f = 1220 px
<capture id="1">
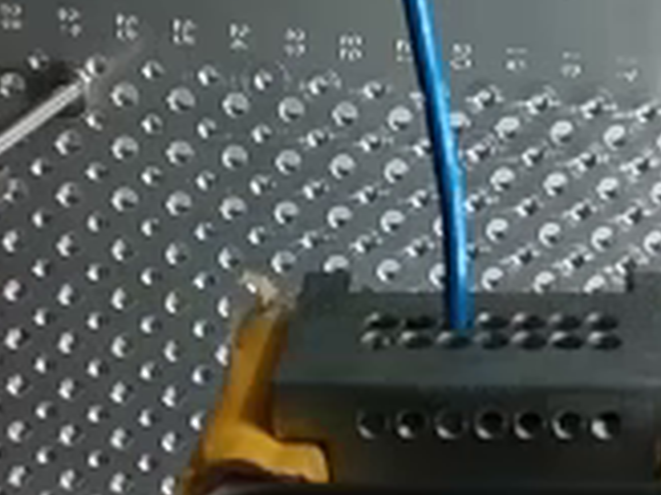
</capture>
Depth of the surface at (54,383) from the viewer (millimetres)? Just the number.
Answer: 497
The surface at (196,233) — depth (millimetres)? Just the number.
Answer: 469
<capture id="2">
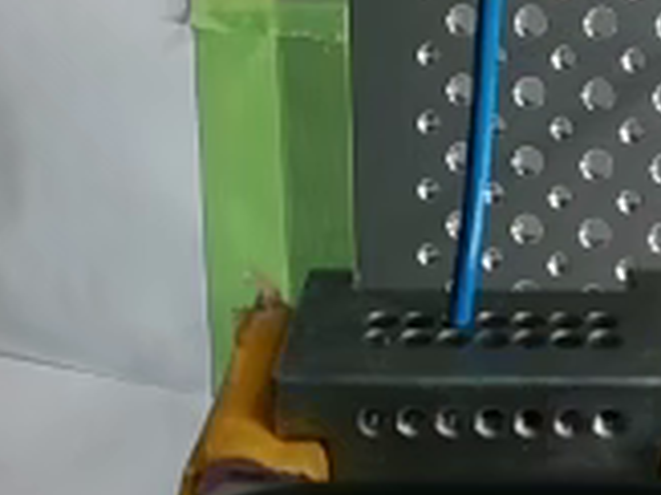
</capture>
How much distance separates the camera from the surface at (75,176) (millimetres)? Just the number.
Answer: 407
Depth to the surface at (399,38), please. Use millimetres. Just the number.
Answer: 353
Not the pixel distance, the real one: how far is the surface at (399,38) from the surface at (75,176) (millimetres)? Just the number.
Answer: 121
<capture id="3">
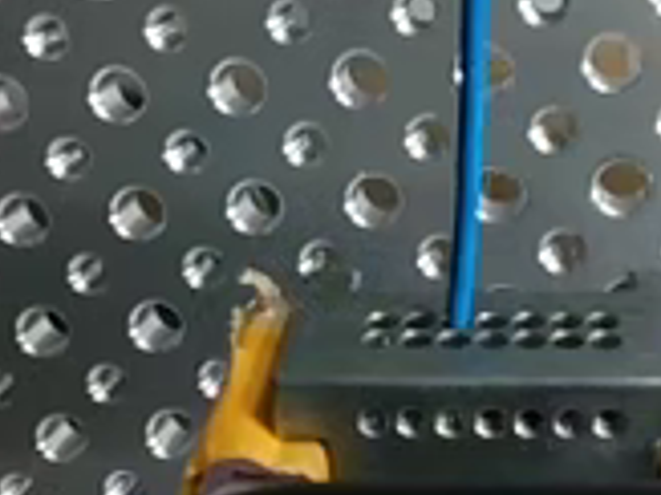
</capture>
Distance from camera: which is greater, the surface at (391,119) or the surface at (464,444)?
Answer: surface at (391,119)
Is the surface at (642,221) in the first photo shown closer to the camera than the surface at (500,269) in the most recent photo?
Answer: no
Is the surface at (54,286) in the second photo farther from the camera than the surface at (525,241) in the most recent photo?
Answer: yes
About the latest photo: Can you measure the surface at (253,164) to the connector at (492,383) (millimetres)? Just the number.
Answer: 92
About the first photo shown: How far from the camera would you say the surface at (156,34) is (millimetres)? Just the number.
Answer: 443
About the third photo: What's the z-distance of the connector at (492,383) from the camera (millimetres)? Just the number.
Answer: 117
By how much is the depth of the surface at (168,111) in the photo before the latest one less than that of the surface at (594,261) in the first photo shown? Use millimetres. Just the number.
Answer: 69
